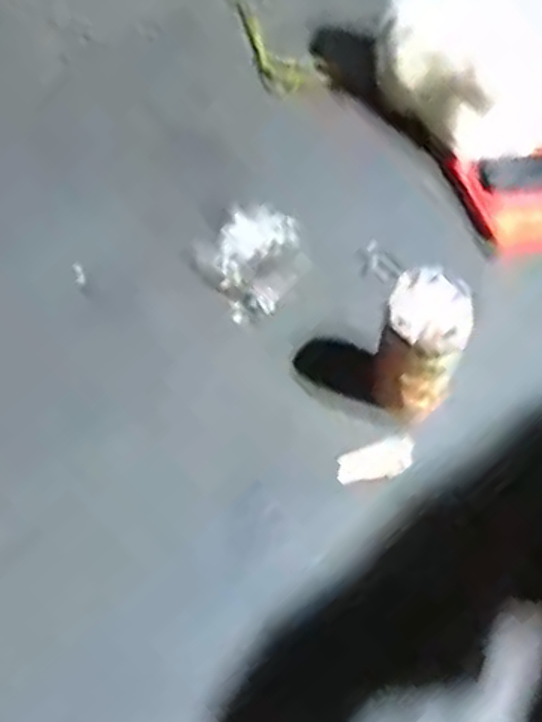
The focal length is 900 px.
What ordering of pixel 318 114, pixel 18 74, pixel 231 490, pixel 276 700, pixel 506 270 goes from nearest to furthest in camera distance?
pixel 276 700 → pixel 231 490 → pixel 506 270 → pixel 318 114 → pixel 18 74

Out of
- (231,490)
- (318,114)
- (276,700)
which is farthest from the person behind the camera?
(318,114)

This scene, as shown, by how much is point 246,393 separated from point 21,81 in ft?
3.172

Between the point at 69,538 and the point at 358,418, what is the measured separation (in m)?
0.320

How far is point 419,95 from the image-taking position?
3.719ft

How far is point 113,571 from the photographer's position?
86.6 cm

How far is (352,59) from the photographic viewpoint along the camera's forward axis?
1229 millimetres

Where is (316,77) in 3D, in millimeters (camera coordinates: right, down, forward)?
(61, -366, 1246)

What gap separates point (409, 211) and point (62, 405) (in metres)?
0.470

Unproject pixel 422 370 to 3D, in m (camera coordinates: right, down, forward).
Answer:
(0.145, 0.011, 0.860)

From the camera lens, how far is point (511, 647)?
0.794 metres

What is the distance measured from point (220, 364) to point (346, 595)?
294mm

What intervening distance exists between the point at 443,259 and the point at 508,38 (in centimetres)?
25.0

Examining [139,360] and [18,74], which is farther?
[18,74]

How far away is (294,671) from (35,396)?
404mm

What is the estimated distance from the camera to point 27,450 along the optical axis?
94.9 cm

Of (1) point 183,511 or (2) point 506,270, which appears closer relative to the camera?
(1) point 183,511

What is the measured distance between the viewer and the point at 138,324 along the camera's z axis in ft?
3.346

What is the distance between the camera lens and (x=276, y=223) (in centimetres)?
108.6

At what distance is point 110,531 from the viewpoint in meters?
0.895

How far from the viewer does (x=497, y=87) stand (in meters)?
1.090

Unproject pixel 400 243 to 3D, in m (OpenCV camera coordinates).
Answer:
(0.153, -0.135, 1.088)

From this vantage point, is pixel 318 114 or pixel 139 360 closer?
pixel 139 360
